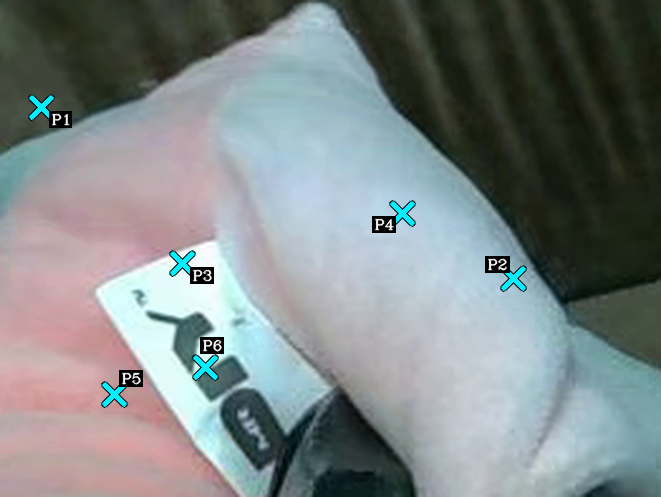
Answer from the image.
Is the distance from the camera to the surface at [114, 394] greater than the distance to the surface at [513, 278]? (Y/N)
Y

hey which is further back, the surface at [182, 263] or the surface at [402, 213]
The surface at [182, 263]

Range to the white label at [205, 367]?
Roughly 4.4 inches

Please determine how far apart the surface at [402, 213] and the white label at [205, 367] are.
Roughly 1.1 inches

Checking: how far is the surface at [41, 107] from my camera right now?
Roughly 22.4 inches

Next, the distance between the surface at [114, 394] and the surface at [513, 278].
Roughly 2.0 inches

